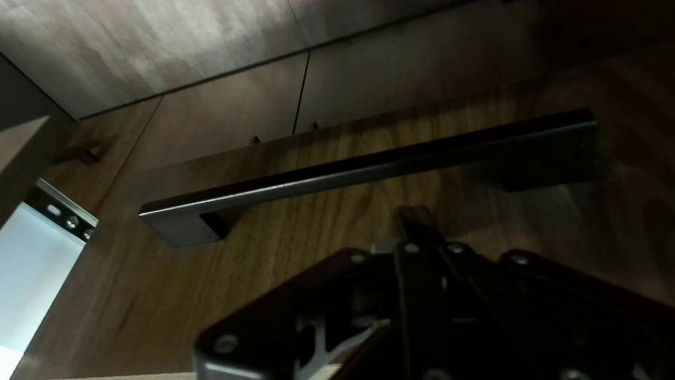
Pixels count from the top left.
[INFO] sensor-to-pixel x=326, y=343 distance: 11.0 cm
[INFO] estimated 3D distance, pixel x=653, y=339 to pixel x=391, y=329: 6.1 cm
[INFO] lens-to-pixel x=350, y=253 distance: 12.2 cm
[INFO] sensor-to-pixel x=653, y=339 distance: 9.1 cm
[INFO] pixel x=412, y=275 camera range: 10.7 cm
